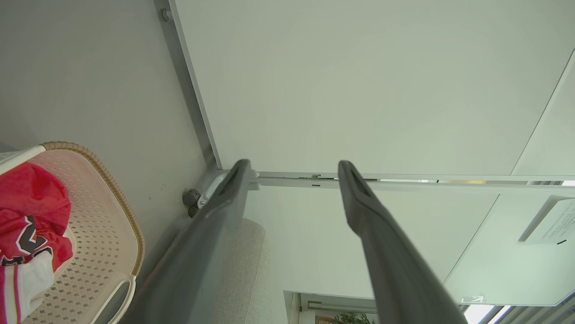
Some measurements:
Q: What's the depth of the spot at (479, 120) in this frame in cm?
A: 69.1 cm
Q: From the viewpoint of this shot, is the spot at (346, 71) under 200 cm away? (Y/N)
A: Y
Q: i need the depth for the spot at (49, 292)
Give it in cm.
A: 34.7 cm
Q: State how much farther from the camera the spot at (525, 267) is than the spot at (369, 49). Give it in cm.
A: 45.2 cm
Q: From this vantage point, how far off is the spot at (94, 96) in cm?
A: 47.5 cm
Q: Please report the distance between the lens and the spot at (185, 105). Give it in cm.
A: 80.9 cm
